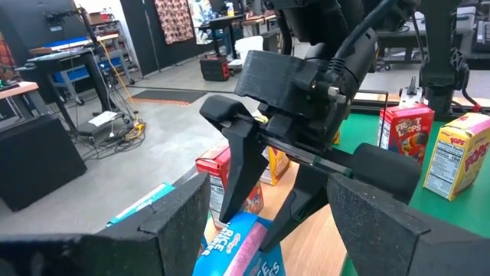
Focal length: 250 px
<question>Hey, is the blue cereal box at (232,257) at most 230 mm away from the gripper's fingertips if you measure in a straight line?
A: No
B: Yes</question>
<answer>B</answer>
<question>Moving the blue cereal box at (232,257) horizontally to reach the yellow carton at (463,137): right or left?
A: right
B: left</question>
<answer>A</answer>
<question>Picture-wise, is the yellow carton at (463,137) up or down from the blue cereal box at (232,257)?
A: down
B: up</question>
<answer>B</answer>
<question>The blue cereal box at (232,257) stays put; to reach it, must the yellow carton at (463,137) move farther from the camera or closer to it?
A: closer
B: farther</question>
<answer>A</answer>
